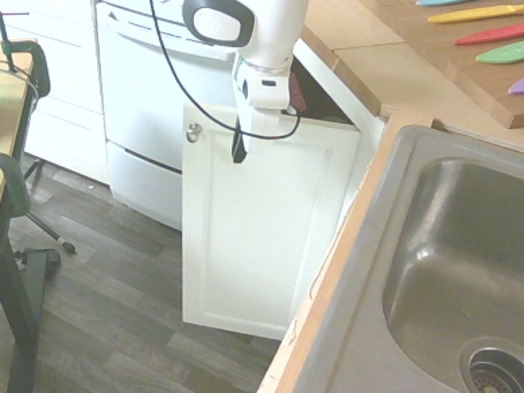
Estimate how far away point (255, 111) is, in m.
0.781
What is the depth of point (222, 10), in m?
0.730
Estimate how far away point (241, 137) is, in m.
0.896
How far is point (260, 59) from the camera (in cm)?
77.9
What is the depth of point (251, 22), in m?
0.740
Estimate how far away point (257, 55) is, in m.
0.778
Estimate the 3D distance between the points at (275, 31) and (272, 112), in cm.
11.9
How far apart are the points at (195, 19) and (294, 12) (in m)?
0.138
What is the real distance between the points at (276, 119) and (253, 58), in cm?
9.6
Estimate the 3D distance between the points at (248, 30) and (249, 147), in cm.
17.7
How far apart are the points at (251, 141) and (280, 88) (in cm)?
9.2
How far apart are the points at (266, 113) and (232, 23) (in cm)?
14.1
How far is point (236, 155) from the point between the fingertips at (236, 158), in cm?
2.1
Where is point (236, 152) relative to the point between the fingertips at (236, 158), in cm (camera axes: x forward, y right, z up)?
-2.6, -0.1, 1.0
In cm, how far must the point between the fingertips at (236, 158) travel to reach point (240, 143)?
5.3
